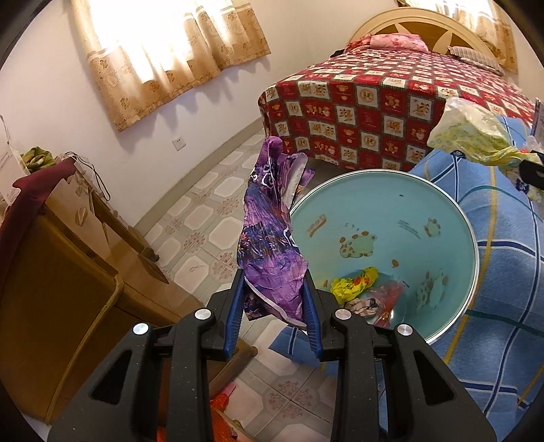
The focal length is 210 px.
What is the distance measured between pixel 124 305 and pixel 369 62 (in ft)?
4.44

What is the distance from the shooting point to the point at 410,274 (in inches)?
11.20

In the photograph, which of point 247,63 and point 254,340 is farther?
point 247,63

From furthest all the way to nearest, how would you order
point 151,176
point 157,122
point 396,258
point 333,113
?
point 151,176 → point 157,122 → point 333,113 → point 396,258

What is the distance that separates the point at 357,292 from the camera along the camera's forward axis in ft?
1.10

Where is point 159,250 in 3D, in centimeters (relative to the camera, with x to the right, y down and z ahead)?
(-71.3, 17.2, 119.3)

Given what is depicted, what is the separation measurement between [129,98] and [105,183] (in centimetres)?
56.4

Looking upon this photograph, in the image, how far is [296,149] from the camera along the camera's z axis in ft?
3.31

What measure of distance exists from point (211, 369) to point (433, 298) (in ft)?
1.99

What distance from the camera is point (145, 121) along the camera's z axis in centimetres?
109.7

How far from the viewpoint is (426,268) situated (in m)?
0.24

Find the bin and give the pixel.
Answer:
[471,238]

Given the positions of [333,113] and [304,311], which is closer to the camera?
[304,311]

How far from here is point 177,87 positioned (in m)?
1.11

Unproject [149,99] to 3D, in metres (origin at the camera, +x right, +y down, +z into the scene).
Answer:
(-0.791, -0.801, 1.005)

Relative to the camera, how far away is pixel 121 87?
2.656 ft

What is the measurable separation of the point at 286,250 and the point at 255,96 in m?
2.03

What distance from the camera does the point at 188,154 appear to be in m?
1.46
